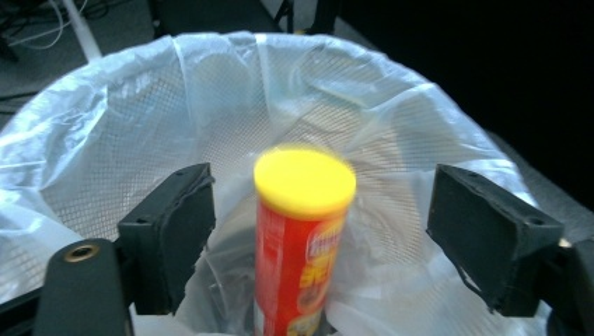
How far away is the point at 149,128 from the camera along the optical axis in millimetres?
189

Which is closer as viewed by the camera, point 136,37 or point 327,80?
point 327,80

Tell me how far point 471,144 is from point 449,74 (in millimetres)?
863

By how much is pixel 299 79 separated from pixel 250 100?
3.9 cm

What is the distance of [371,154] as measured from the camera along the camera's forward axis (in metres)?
0.235

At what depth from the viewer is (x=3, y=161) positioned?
12.2 cm

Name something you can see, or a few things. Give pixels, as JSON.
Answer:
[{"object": "can", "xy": [301, 231]}]

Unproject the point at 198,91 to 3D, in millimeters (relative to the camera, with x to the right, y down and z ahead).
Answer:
(-65, -50, 199)

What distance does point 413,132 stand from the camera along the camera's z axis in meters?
0.203

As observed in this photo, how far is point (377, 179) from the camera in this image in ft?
0.782

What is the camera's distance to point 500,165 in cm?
15.9

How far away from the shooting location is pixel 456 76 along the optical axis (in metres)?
0.895

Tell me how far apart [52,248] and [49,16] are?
216.1 centimetres

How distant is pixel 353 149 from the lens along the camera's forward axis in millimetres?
243

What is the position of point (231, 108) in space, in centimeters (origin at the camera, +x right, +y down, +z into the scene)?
(-4.8, -4.4, 22.2)

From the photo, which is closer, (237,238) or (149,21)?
(237,238)

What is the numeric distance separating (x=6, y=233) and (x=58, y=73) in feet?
5.647

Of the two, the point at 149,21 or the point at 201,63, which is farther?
the point at 149,21
